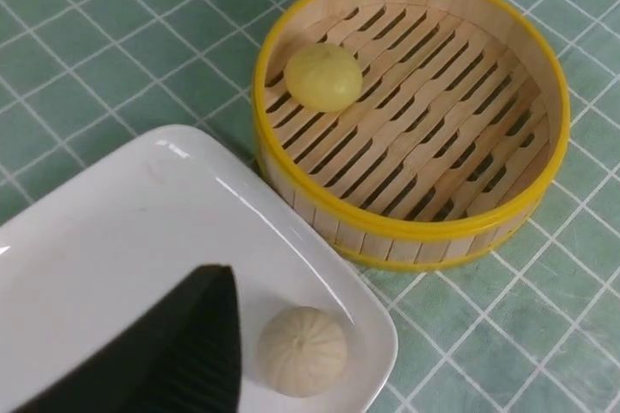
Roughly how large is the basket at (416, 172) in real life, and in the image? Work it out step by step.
Actual span ~ 22.7 cm
Edge pixels: (297, 1), (520, 225)
Span in pixels = sqrt((520 - 297)**2 + (225 - 1)**2) = 316 px
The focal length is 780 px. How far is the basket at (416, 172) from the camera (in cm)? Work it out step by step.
Depth = focal length * actual span / span in pixels = 780 * 22.7 / 316 = 56.0 cm
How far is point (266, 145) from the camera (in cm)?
51.0
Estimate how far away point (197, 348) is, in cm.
9.8
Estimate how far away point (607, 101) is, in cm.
65.1
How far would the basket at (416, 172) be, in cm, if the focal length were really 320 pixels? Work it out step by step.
Depth = focal length * actual span / span in pixels = 320 * 22.7 / 316 = 23.0 cm
